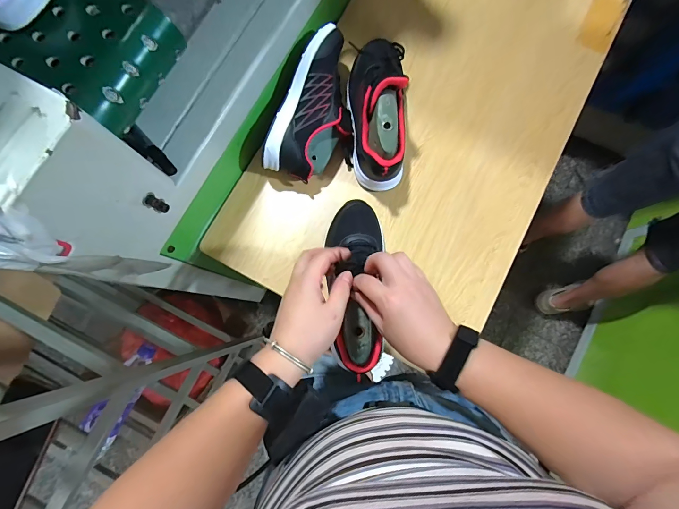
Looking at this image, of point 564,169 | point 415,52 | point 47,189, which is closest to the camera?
point 47,189

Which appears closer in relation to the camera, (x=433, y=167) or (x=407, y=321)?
(x=407, y=321)

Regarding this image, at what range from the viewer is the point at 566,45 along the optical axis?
573 mm

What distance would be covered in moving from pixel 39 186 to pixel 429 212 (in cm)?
49.9

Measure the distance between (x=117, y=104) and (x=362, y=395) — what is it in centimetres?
44.0

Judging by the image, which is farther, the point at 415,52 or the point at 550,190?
the point at 550,190

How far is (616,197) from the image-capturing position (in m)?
0.79

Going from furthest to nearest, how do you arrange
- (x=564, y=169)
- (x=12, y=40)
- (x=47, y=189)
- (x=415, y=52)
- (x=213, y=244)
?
1. (x=564, y=169)
2. (x=415, y=52)
3. (x=213, y=244)
4. (x=12, y=40)
5. (x=47, y=189)

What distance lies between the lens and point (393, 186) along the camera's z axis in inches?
22.63

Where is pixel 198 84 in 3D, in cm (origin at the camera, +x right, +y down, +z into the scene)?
(-19.8, -23.7, 46.5)

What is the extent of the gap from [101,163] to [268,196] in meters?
0.27

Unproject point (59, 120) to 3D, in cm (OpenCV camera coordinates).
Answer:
(-23.0, -11.0, 27.3)

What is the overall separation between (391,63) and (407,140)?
0.421 feet

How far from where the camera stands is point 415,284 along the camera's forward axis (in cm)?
37.1

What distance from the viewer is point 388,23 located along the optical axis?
61.6cm

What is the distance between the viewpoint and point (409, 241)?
0.56 m

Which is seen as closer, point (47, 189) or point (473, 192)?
point (47, 189)

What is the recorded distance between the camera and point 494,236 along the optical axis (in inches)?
22.02

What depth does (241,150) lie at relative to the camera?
0.55 metres

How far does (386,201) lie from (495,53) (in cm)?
33.4

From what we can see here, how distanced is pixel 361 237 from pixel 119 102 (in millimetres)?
332

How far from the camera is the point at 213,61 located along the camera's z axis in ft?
1.55

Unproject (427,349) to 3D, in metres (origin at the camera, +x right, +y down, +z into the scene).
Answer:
(0.093, 0.100, 0.353)
